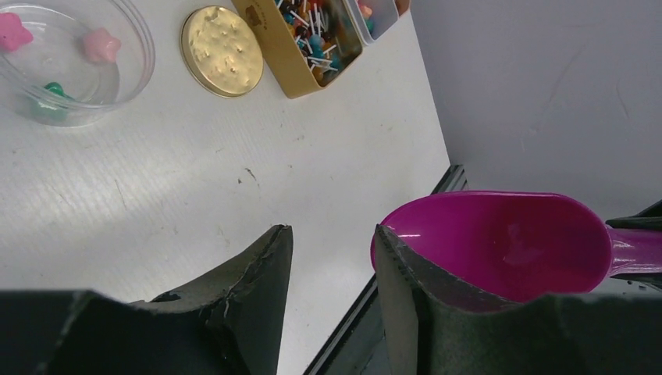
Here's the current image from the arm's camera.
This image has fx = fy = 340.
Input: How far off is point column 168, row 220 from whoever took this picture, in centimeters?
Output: Roughly 27.9 cm from the viewpoint.
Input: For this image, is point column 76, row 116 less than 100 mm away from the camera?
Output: No
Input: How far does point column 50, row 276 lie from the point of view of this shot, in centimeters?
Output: Roughly 21.8 cm.
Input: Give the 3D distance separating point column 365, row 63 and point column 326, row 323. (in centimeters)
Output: Looks like 37.7 cm.
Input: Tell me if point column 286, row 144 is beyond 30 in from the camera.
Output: No
